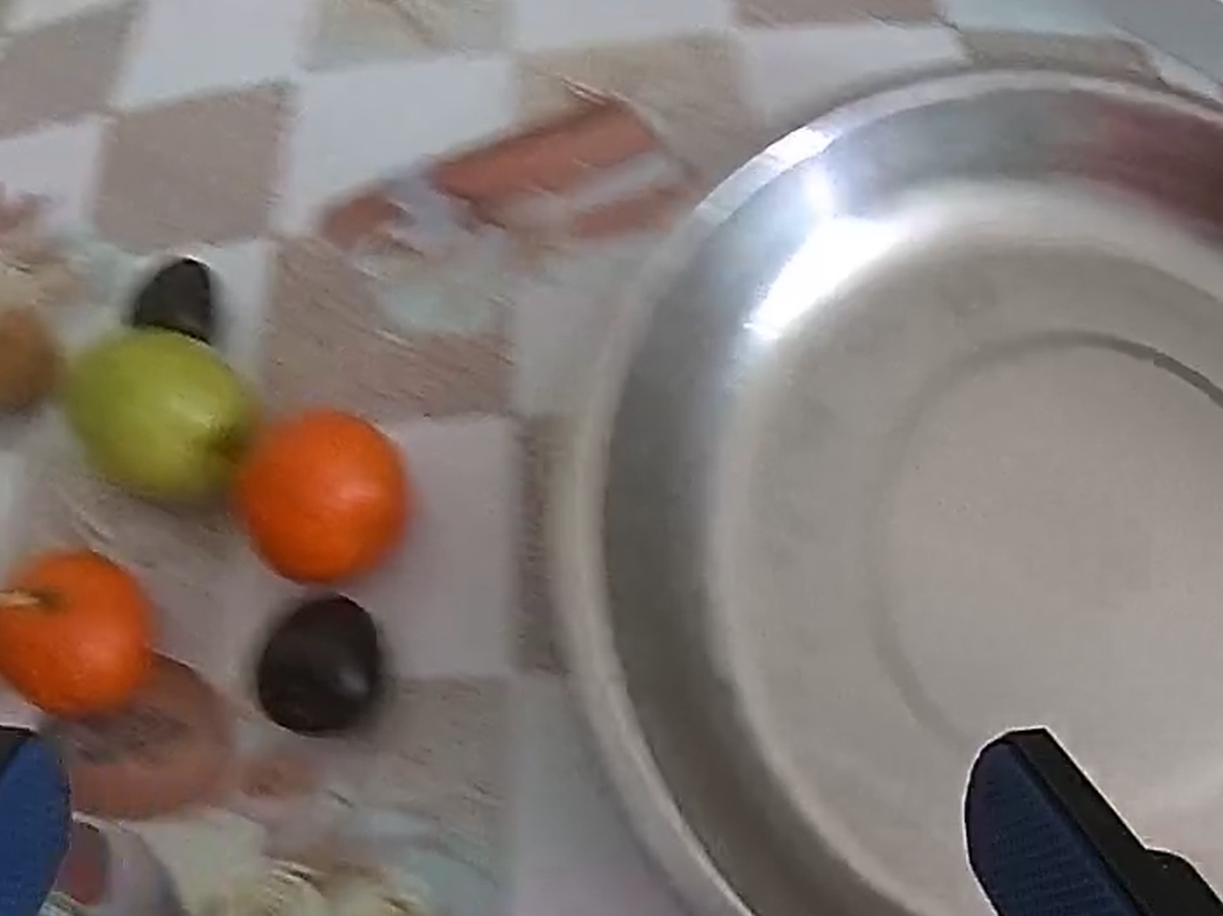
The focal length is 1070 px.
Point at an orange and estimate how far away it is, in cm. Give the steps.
Pixel: (327, 481)
Edge pixels: (246, 526), (404, 463)
Size in pixels = √((404 - 246)² + (526 - 463)²) = 170 px
Real size ≈ 3.5 cm
Distance = focal length × real size / size in pixels = 1070 × 3.5 / 170 = 22.0 cm
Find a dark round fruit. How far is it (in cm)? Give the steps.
Pixel: (318, 668)
Edge pixels: (319, 597), (319, 734)
Size in pixels = 734 - 597 = 137 px
Real size ≈ 2.8 cm
Distance = focal length × real size / size in pixels = 1070 × 2.8 / 137 = 21.9 cm
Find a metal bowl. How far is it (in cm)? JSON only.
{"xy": [1031, 394], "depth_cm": 22.6}
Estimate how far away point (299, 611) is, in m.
0.211
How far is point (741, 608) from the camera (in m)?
0.213
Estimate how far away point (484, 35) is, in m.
0.309
